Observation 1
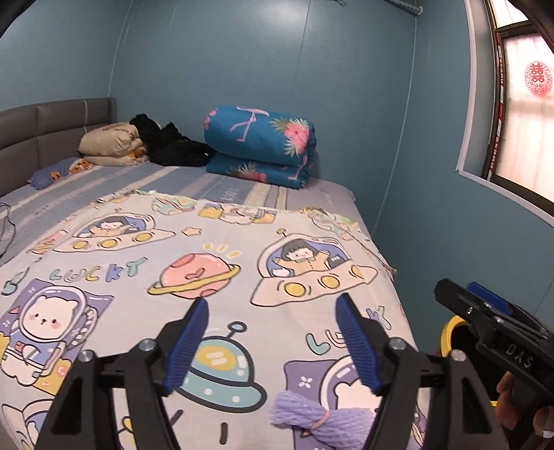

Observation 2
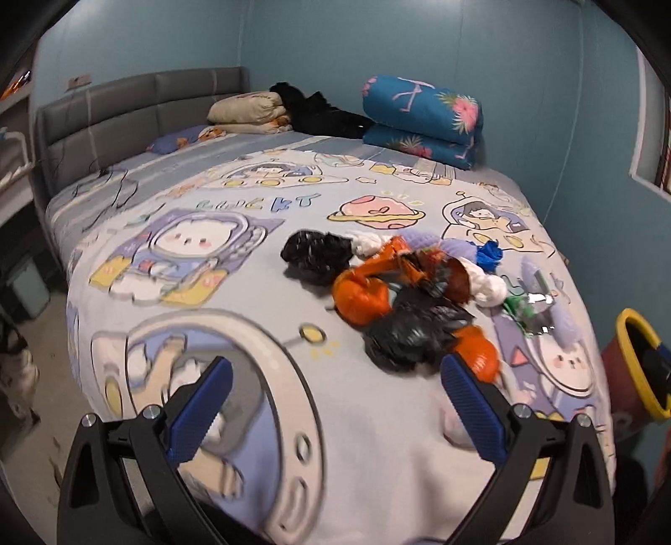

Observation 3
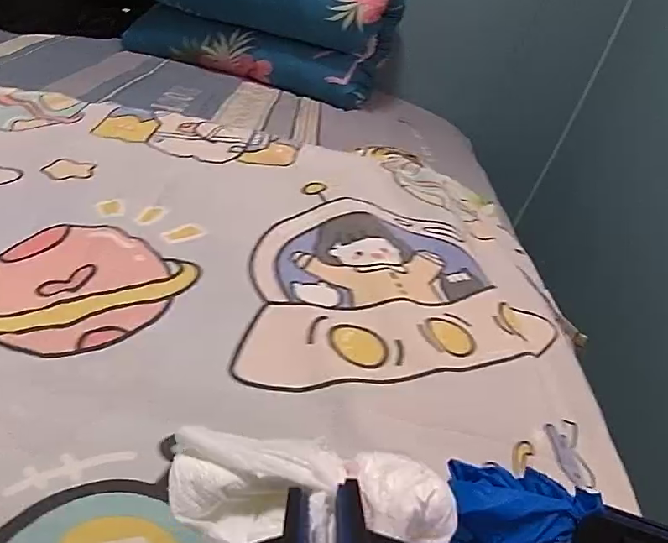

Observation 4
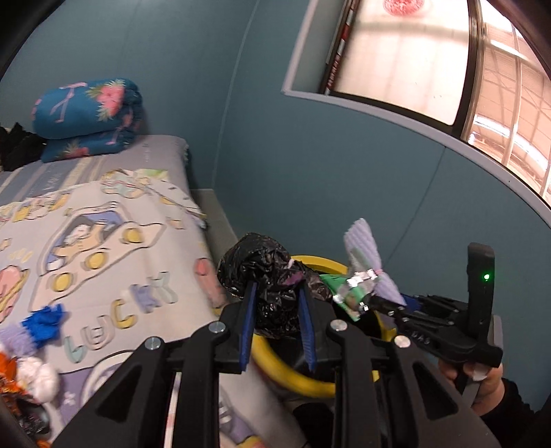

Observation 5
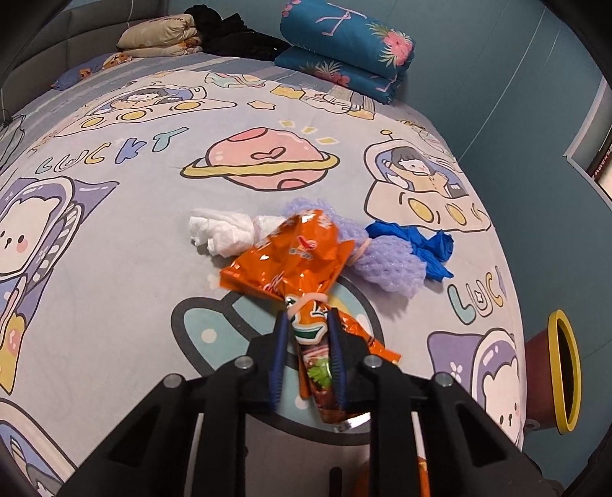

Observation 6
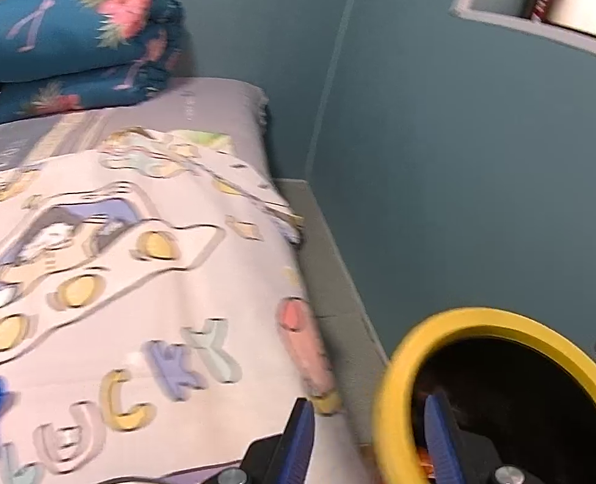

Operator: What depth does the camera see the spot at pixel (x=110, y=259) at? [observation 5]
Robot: The scene depth at the spot at pixel (x=110, y=259) is 0.13 m.
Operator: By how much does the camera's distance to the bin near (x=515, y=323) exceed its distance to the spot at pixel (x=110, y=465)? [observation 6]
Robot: Behind the spot at pixel (x=110, y=465), at a greater camera distance, sits the bin near (x=515, y=323), by 0.13 m.
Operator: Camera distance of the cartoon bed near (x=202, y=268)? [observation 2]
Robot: Looking through the camera, the cartoon bed near (x=202, y=268) is about 0.31 m away.
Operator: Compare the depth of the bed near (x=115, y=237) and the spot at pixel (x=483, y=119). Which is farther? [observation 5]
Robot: When the bed near (x=115, y=237) and the spot at pixel (x=483, y=119) are compared by camera distance, the farther is the spot at pixel (x=483, y=119).
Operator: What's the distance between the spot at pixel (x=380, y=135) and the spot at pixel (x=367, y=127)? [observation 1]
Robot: The spot at pixel (x=380, y=135) and the spot at pixel (x=367, y=127) are 0.12 m apart.
